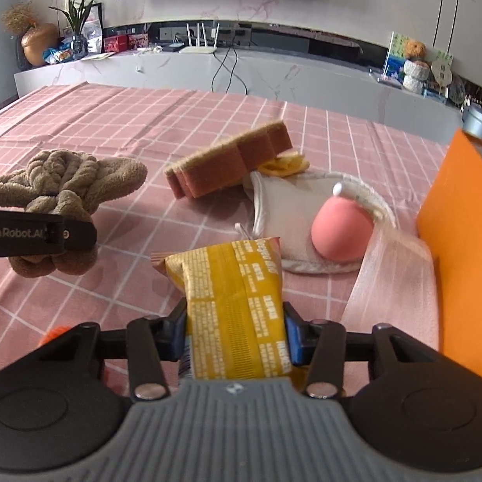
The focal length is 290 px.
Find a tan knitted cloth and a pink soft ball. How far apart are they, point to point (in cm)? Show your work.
Tan knitted cloth: at (60, 181), depth ≈ 19.0 cm
Pink soft ball: at (342, 229), depth ≈ 20.1 cm
Gap in the image plane ≈ 21.3 cm
Depth gap = 20.1 - 19.0 = 1.1 cm
Straight-line distance = √(gap in the image plane² + depth gap²) = √(21.3² + 1.1²) = 21.3 cm
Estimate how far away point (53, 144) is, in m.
0.37
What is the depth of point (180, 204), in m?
0.28
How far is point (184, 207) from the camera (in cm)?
27.6
